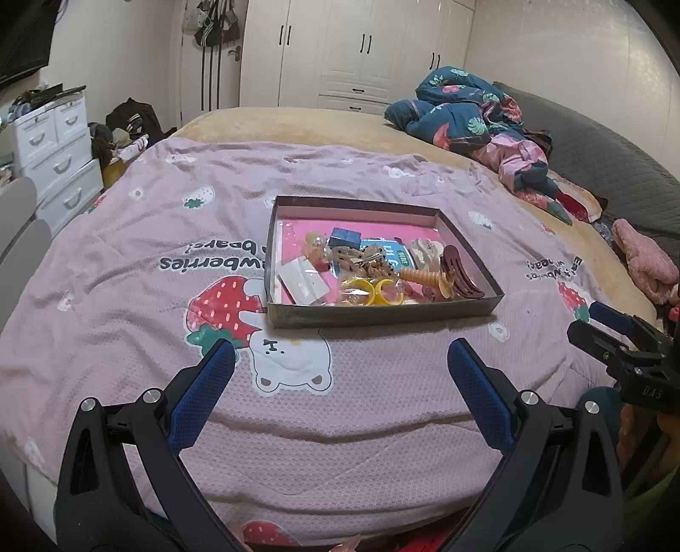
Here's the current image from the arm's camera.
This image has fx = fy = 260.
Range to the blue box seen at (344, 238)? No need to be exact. about 14 inches
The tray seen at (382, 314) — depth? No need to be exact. about 11 inches
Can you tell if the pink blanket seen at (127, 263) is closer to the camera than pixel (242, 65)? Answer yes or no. yes
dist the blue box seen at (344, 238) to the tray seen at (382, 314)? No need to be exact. about 5 inches
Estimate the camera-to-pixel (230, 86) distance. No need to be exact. about 91 inches
